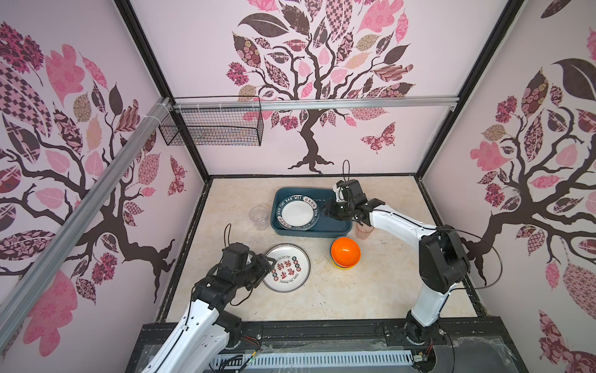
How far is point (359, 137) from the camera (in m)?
1.116
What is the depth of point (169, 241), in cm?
95.6
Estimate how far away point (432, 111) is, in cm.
100.7
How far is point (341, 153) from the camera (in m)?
1.196
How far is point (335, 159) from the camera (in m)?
1.227
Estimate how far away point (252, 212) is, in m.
0.992
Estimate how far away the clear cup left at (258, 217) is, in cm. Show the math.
Opposite edges: (258, 205), (258, 229)
True span ≈ 11.2 cm
Span in the image = 229 - 205 = 24 px
Focal length ≈ 230 px
Depth = focal length × true span / span in the image = 230 × 11.2 / 24 = 107.3 cm
